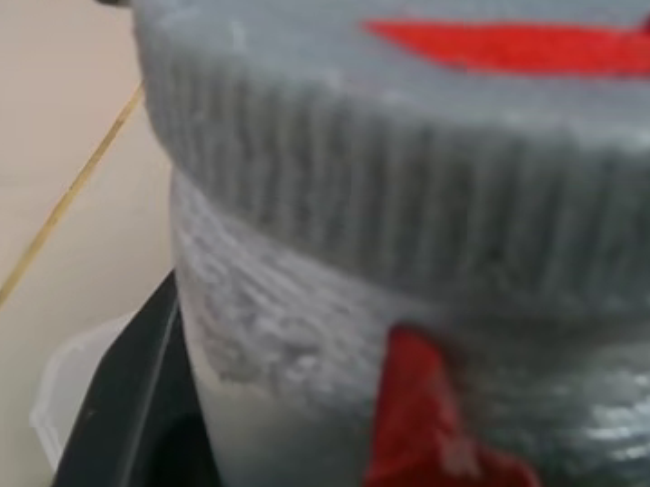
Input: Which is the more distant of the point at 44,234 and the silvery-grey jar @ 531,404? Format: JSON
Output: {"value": "point at 44,234"}
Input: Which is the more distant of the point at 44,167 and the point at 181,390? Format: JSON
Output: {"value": "point at 44,167"}
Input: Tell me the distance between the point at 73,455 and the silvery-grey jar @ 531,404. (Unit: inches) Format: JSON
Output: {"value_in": 1.5}
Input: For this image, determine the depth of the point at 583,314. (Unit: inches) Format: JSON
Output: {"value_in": 2.0}
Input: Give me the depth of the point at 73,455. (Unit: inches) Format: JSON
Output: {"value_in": 2.4}
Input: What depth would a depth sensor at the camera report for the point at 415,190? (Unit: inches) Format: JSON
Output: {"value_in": 1.8}
